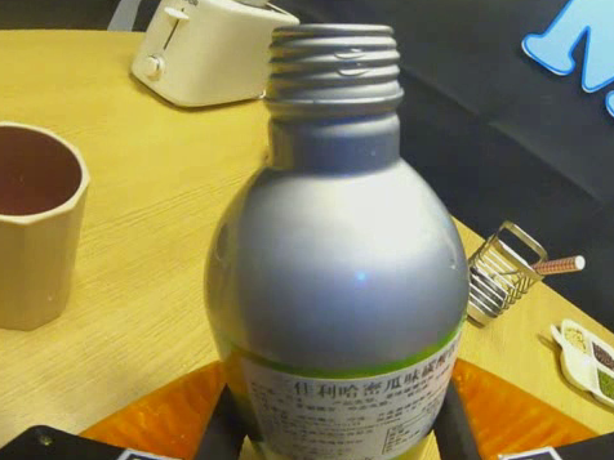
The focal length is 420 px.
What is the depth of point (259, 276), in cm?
7.7
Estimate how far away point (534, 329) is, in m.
0.465
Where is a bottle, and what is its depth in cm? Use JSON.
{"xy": [337, 255], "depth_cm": 7.5}
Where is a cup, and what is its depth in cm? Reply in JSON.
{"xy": [4, 219], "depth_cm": 14.5}
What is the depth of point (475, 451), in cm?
8.1
